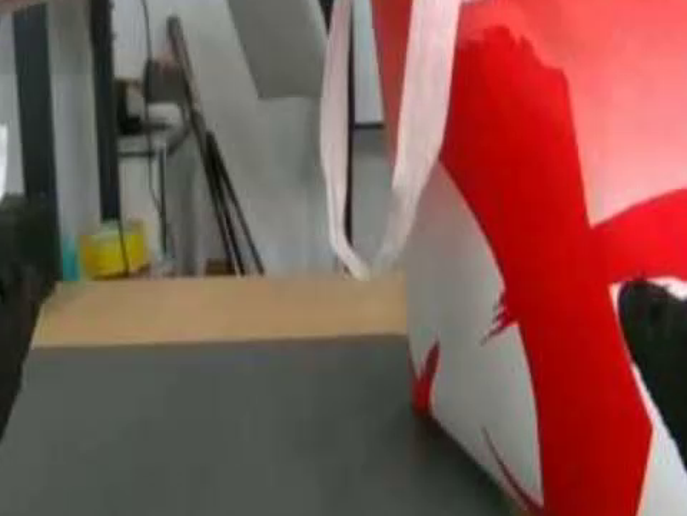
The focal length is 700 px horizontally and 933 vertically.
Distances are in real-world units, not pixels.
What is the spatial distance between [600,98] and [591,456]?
117mm

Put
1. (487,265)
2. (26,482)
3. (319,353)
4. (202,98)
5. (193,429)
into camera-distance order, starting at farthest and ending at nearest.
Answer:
(202,98) → (319,353) → (193,429) → (26,482) → (487,265)

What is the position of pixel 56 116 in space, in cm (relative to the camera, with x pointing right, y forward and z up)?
(-48.3, 113.3, 17.7)

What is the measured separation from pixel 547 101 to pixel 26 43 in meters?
0.868

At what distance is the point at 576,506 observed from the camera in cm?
33.3

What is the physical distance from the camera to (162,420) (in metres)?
0.506

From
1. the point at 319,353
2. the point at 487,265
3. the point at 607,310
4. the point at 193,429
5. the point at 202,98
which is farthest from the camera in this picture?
the point at 202,98

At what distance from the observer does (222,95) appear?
10.154ft

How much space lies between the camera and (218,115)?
3108 mm

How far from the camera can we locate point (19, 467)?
43.9 centimetres

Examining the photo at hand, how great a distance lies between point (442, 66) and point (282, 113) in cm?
287.5

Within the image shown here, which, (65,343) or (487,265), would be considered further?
(65,343)

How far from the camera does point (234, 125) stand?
312.7 cm

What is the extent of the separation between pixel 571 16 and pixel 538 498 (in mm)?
174

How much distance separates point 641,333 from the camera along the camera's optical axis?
0.388 ft

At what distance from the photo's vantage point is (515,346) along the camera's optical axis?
348 millimetres

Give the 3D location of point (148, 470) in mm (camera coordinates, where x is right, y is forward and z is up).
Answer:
(-128, 442, -105)

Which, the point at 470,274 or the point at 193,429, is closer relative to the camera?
the point at 470,274

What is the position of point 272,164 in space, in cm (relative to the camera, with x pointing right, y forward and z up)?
(-33.1, 318.2, 31.6)

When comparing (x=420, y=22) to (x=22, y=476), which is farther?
(x=22, y=476)

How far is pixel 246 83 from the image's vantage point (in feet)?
10.165

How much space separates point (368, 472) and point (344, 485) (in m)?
0.022

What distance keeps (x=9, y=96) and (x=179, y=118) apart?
165.9 cm
